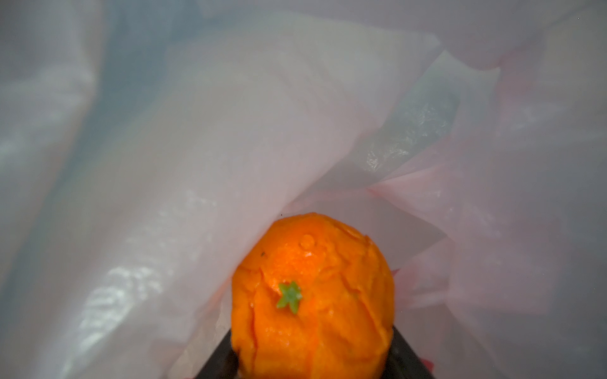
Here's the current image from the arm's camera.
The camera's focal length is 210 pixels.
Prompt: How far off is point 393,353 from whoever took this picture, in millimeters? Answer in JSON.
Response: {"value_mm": 69}

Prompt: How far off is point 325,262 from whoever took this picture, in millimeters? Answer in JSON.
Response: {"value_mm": 66}

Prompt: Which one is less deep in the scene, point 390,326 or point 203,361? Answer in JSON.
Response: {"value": "point 390,326"}

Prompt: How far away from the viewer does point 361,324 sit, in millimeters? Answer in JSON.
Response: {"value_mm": 65}

